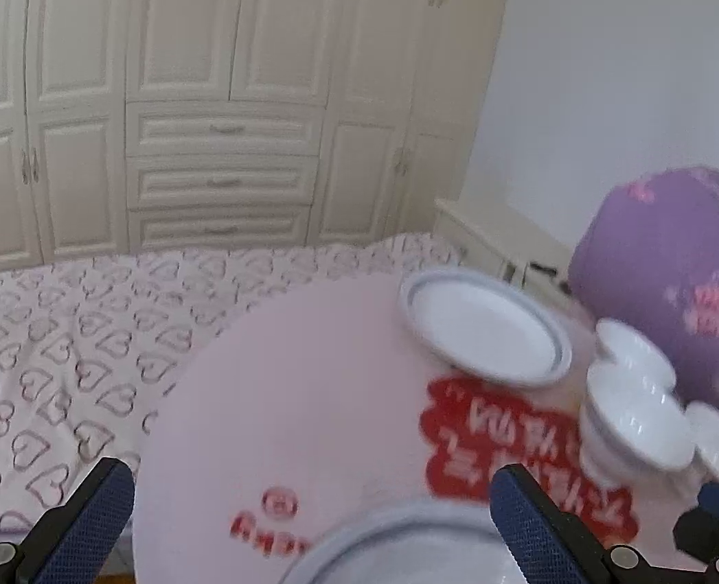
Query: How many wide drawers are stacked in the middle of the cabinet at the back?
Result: There are three wide drawers.
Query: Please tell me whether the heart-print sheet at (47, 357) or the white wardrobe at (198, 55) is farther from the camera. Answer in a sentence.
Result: The white wardrobe is the farther one.
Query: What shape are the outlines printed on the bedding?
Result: Heart shapes
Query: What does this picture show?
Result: A gripper reaches over a pale pink table with white plates and bowls, in a bedroom with a patterned bed and a cream wardrobe.
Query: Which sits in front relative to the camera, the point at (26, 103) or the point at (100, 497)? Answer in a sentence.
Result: The nearer one is the point at (100, 497).
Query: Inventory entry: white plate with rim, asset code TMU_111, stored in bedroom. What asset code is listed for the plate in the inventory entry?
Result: TMU_111
